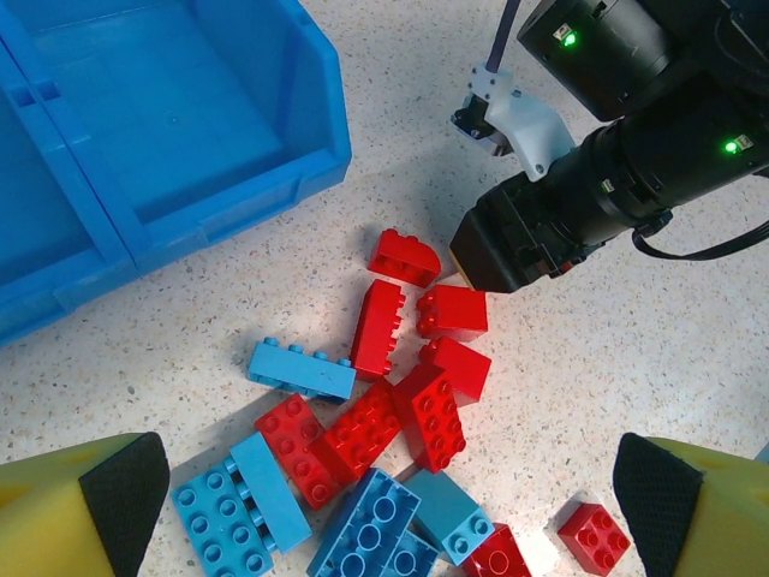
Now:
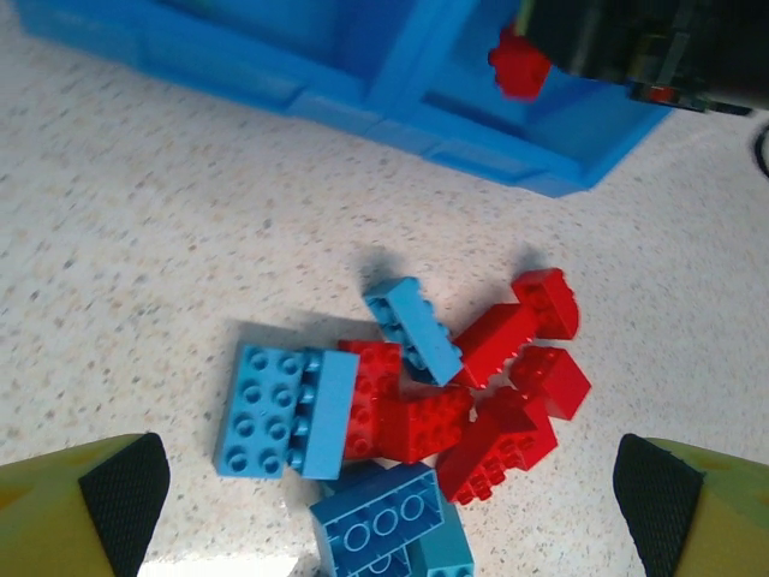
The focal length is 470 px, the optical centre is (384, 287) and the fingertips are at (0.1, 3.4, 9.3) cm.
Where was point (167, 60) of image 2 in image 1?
out of view
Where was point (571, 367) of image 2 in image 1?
[454, 292]
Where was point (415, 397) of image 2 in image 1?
[335, 423]
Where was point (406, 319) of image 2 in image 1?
[280, 375]
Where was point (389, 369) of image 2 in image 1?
[303, 416]
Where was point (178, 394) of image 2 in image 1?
[154, 566]
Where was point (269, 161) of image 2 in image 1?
[98, 346]
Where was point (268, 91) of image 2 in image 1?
[43, 307]
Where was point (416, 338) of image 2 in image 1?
[299, 381]
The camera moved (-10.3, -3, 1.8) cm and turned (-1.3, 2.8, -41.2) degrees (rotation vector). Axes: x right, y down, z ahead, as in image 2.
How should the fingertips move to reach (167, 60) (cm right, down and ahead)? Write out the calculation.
Match in image 1: out of view, so can't triangulate
Estimated depth ~ 19.9 cm
Right of the camera ~ -9.3 cm
Down from the camera ~ -9.8 cm
Offset = (right, down, depth) - fingertips = (-9.3, -9.8, 19.9) - (0.1, 3.4, 9.3) = (-9.4, -13.2, 10.6) cm
Would the fingertips close on that exact spot? no
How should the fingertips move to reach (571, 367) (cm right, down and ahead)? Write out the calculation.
Match in image 1: (454, 292)
Lens distortion: small
With the camera's turn undone = (454, 292) rotated by (1.3, -2.8, 41.2) degrees = (416, 319)
Shift in x = 416 - 571 = -155 px
Pixels from centre = 416 - 384 = 32 px
Depth = (focal length * move right - pixels from centre * move ahead) / shift = (470 * (-10.3) - 32 * 1.8) / (-155) = (-4841 - 57.6) / (-155) = -4898.6 / (-155) = 31.6 cm
Right of the camera = (x - centre x) * depth / focal length = (571 - 384) * 31.6 / 470 = 12.6 cm
Down from the camera = (y - centre y) * depth / focal length = (367 - 287) * 31.6 / 470 = 5.4 cm
Offset = (right, down, depth) - fingertips = (12.6, 5.4, 31.6) - (0.1, 3.4, 9.3) = (12.5, 2.0, 22.3) cm
Would the fingertips close on that exact spot? no
